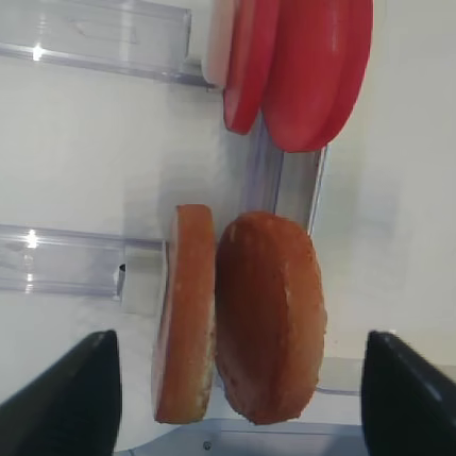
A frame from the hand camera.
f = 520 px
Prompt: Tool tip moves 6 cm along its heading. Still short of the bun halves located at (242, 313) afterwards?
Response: yes

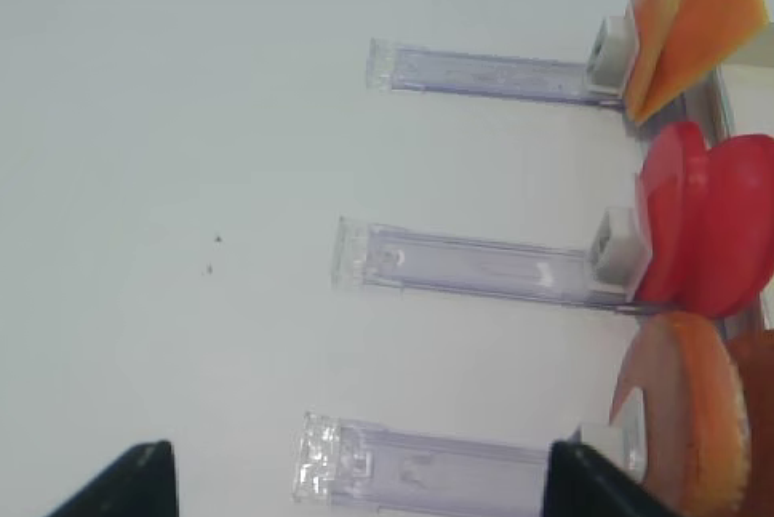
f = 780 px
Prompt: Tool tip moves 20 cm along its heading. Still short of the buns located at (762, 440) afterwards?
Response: no

